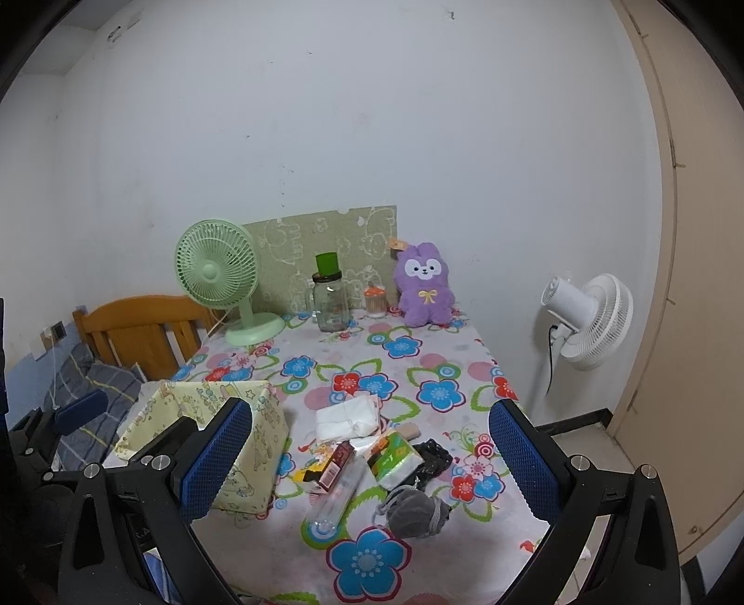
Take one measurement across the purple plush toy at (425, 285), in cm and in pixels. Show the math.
Actual span ≈ 11.9 cm
Edges: (399, 290), (447, 281)
Apparent span = √((447 − 399)² + (290 − 281)²) = 49 px
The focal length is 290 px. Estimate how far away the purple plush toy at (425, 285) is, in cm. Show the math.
Depth = focal length × actual span ÷ apparent span = 290 × 11.9 ÷ 49 = 70.4 cm
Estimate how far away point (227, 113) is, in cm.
58.4
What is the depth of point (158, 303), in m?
0.791
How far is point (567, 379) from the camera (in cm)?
92.7
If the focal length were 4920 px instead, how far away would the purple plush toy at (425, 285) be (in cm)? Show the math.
Depth = focal length × actual span ÷ apparent span = 4920 × 11.9 ÷ 49 = 1194.9 cm
